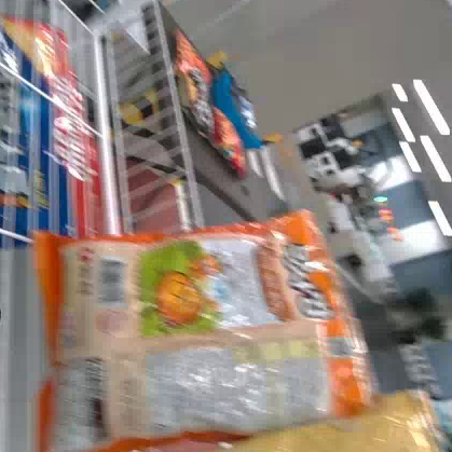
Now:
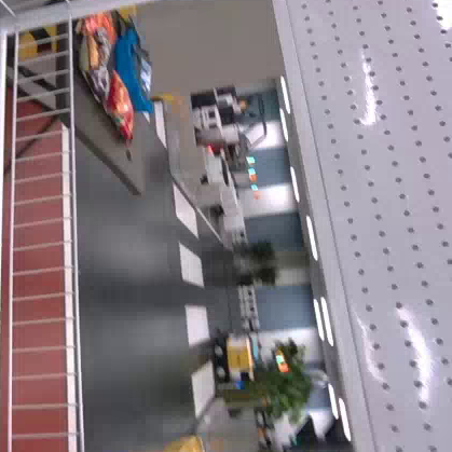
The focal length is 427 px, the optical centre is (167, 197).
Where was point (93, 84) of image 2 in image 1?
[195, 119]
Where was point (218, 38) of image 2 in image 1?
[315, 63]
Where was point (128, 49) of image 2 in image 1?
[226, 90]
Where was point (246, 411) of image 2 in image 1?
out of view
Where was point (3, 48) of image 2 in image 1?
[97, 44]
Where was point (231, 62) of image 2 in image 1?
[334, 84]
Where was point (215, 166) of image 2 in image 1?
[341, 213]
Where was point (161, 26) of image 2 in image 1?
[254, 66]
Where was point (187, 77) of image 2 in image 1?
[290, 111]
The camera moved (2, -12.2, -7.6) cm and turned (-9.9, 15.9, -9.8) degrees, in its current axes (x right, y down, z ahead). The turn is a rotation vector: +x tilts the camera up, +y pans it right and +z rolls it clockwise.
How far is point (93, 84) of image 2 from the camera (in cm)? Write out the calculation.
Same point in image 1: (195, 119)
Lens distortion: small
With the camera's turn undone = (195, 119) rotated by (9.9, -15.9, 9.8) degrees = (94, 33)
Parallax in y = 33 - 84 = -51 px
Pixels from centre = 33 - 197 = -164 px
Depth = (focal length · move down - pixels from centre · move ahead) / parallax = (427 · (-12.2) - (-164) · (-7.6)) / (-51) = (-5209.4 - 1246.4) / (-51) = -6455.8 / (-51) = 126.6 cm
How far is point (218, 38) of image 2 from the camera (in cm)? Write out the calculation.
Same point in image 1: (315, 63)
Lens distortion: small
With the camera's turn undone = (315, 63) rotated by (9.9, -15.9, 9.8) degrees = (223, 6)
Parallax in y = 6 - 38 = -32 px
Pixels from centre = 6 - 197 = -191 px
Depth = (focal length · move down - pixels from centre · move ahead) / parallax = (427 · (-12.2) - (-191) · (-7.6)) / (-32) = (-5209.4 - 1451.6) / (-32) = -6661 / (-32) = 208.2 cm
